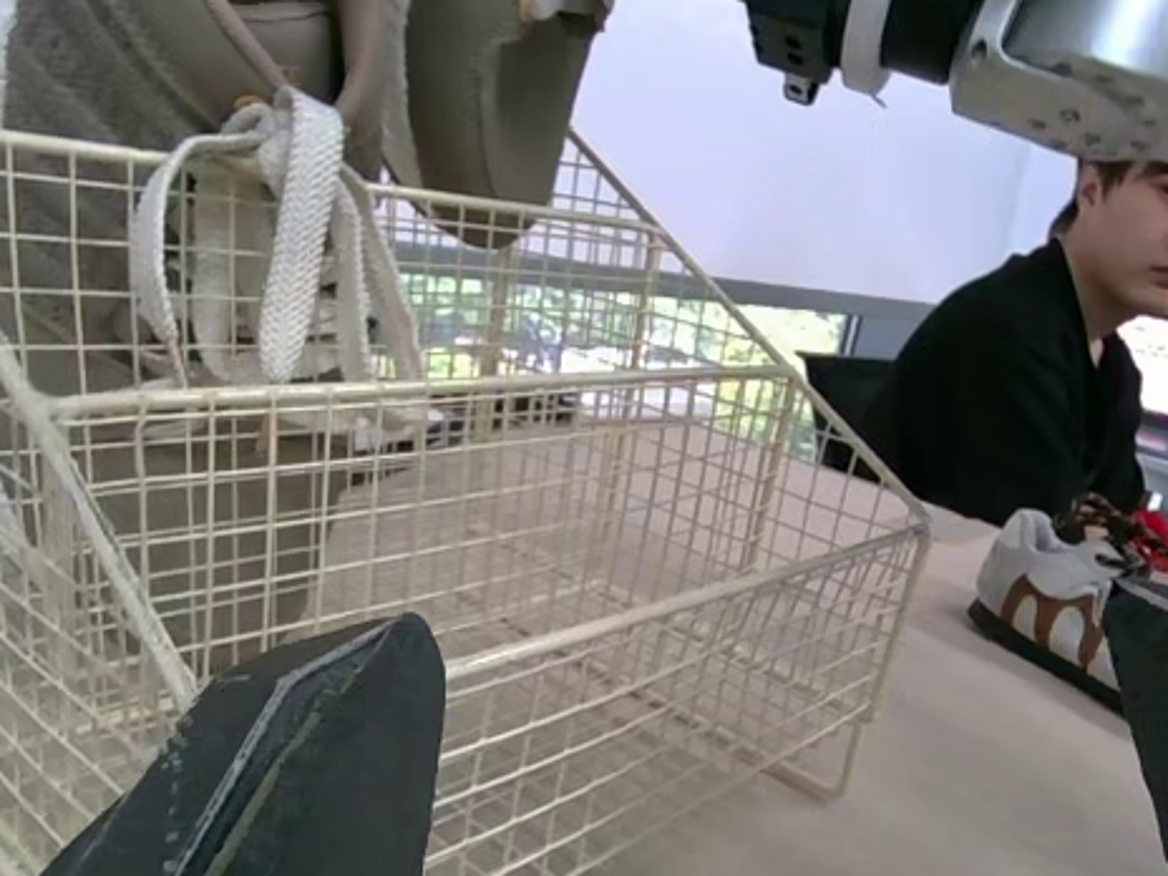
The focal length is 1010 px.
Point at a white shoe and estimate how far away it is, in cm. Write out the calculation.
Pixel: (1045, 585)
Endpoints: (1034, 663), (1103, 540)
Span in the image = sqrt((1103 - 1034)**2 + (663 - 540)**2) = 141 px
Physical span ~ 7.1 cm
Distance = focal length * physical span / span in the image = 1010 * 7.1 / 141 = 50.9 cm
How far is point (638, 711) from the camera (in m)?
0.386
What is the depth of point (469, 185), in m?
0.300
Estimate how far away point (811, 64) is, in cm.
30.1
